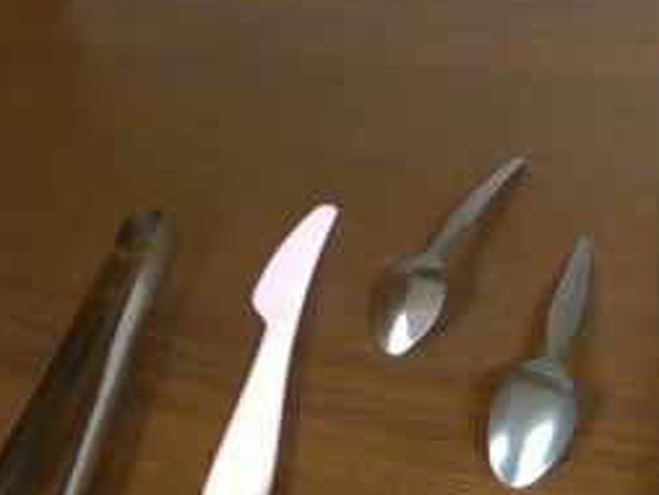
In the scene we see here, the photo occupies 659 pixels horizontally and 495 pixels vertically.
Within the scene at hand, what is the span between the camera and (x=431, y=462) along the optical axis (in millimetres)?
274

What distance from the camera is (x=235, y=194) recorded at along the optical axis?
0.419 m

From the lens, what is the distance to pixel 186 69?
0.537 meters

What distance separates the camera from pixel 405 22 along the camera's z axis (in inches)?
21.47

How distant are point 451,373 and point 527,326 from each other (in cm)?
3.7

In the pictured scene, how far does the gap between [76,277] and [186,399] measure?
0.099 meters

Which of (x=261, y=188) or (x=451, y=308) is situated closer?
(x=451, y=308)

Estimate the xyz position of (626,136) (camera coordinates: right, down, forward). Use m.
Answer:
(0.147, -0.055, 0.406)

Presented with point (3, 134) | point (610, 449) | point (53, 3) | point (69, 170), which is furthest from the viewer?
point (53, 3)

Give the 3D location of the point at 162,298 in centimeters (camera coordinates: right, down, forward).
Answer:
(-6.8, 2.2, 36.5)

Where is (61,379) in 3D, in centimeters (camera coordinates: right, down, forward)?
(-9.7, 4.9, 32.6)

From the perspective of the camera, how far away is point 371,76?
0.494 m

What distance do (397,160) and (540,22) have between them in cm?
16.8

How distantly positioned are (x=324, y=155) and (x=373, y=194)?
1.82 inches

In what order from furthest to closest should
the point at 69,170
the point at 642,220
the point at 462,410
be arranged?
the point at 69,170, the point at 642,220, the point at 462,410

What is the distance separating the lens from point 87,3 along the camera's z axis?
2.118 feet

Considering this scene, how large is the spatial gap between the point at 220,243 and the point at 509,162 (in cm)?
13.9

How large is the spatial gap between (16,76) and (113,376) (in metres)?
0.305

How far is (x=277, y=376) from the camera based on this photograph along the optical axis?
0.313m

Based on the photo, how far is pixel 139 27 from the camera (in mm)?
598

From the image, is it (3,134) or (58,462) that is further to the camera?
(3,134)

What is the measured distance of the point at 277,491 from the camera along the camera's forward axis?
0.277 metres

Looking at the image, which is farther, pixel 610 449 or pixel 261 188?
pixel 261 188
